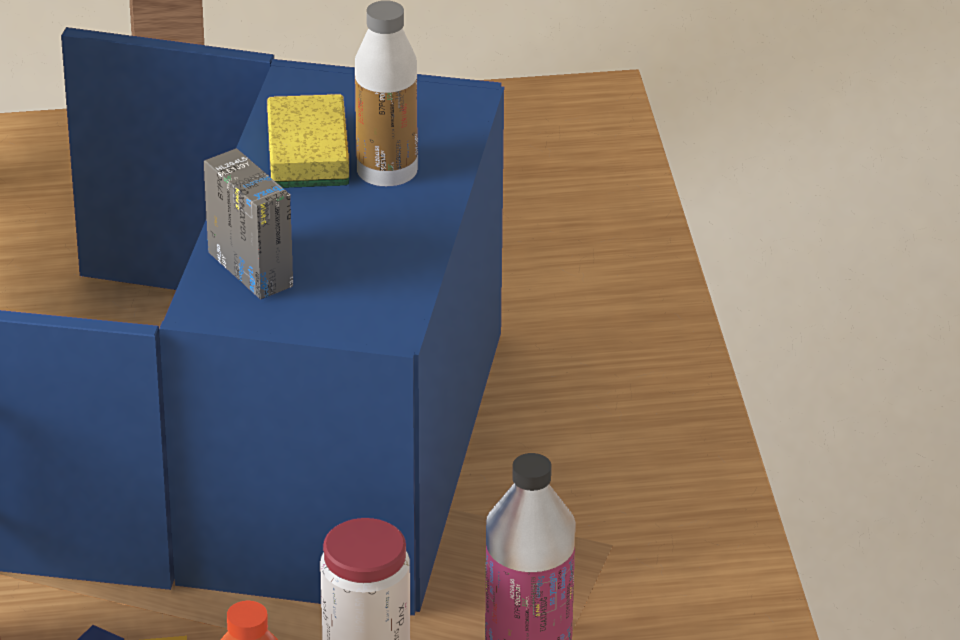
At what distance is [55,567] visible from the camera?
2.849m

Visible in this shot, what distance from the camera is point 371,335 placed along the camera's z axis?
269.0 centimetres

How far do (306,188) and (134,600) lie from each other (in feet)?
1.194

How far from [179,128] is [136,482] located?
0.411 meters

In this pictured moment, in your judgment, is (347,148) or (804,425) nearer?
(347,148)

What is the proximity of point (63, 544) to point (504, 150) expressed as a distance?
0.730 m

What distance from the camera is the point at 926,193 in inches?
185.36

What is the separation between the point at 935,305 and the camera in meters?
4.506

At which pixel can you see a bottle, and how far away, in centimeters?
(530, 558), 268.5 centimeters

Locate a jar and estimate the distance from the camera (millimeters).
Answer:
(365, 582), 2657 millimeters

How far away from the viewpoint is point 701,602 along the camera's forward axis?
111.88 inches

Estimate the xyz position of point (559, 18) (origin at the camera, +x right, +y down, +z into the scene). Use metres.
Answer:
(0.115, -0.438, 5.057)

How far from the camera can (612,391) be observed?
3.064 metres

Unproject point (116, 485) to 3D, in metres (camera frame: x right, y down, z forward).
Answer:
(-0.291, 0.132, 2.785)

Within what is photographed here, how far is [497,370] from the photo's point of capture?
3.087m

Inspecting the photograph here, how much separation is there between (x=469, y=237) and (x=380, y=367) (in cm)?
22.7

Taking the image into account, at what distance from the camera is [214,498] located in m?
2.788

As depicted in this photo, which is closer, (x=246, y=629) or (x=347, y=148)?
(x=246, y=629)
